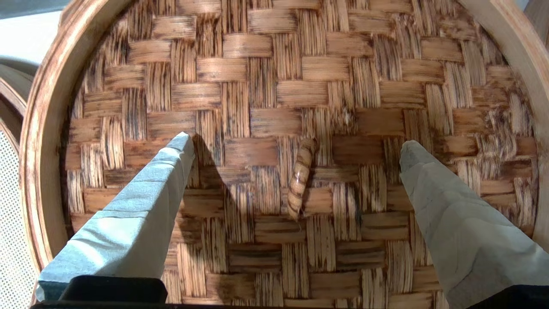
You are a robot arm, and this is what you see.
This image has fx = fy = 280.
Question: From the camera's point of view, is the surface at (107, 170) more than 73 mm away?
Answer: Yes

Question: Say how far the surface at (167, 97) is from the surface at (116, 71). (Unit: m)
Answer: ~0.028 m

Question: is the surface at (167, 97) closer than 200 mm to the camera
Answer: Yes

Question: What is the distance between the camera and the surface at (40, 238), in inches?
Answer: ~4.7 in

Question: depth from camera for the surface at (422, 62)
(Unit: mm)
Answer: ~138 mm

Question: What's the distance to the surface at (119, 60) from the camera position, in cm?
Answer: ~13.0 cm

